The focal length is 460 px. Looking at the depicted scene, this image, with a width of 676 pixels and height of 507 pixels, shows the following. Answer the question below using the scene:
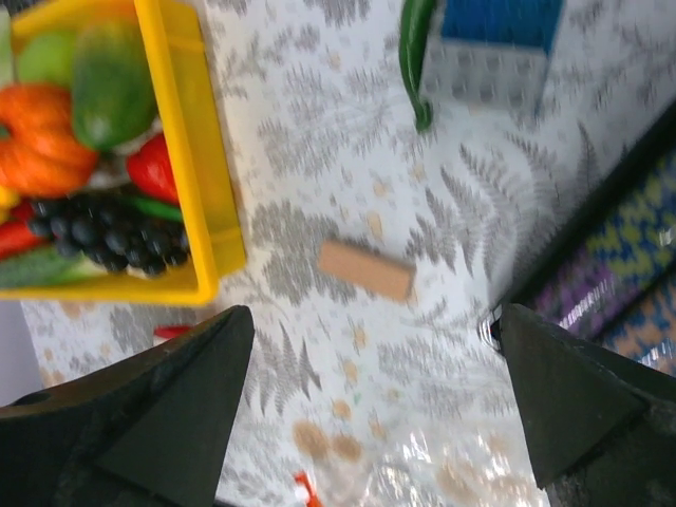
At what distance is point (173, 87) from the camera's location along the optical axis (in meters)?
0.340

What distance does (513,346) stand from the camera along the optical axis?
0.439ft

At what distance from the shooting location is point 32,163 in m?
0.334

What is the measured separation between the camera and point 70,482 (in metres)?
0.067

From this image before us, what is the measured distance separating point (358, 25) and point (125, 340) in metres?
0.438

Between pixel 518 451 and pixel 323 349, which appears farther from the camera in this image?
pixel 323 349

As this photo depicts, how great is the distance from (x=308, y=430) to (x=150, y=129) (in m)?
0.294

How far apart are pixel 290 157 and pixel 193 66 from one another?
0.338ft

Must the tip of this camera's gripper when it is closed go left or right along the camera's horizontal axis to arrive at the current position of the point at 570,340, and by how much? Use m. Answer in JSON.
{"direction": "right", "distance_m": 0.044}

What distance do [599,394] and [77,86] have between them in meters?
0.361

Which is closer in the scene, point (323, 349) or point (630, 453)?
point (630, 453)

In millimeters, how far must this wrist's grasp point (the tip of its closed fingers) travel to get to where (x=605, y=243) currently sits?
149

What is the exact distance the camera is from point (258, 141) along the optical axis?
0.380m

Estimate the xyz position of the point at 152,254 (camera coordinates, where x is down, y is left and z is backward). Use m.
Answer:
(0.001, 0.148, -0.381)

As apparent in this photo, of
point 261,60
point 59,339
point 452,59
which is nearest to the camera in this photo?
point 452,59

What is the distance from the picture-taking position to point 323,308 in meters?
0.387

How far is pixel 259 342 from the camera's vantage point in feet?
1.437

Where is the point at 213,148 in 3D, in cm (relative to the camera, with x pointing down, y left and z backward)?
(-8.6, 10.0, -38.3)

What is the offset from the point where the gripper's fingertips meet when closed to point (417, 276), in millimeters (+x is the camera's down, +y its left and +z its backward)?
(-3, -47, -185)

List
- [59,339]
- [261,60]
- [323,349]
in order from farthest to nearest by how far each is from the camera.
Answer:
[59,339]
[323,349]
[261,60]

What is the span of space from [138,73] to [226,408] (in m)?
0.286

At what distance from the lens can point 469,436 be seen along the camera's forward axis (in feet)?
1.127

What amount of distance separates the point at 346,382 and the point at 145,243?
0.657ft

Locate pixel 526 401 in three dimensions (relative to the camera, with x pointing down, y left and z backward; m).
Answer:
(0.041, -0.052, -0.122)

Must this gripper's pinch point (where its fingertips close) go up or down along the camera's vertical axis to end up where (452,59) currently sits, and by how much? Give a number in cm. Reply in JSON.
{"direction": "up", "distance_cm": 12.7}

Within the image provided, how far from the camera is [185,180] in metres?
0.347

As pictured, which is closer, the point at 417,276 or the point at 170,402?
the point at 170,402
